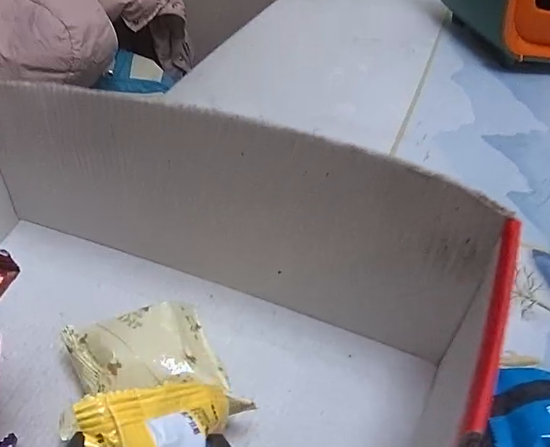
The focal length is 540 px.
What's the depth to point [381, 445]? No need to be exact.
It's roughly 23 cm from the lens.
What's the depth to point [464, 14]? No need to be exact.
It's roughly 51 cm from the lens.
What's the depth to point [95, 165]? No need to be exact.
It's roughly 27 cm from the lens.
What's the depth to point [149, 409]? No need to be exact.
It's roughly 13 cm from the lens.
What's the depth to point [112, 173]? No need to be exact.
It's roughly 27 cm from the lens.
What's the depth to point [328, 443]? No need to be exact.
It's roughly 23 cm from the lens.
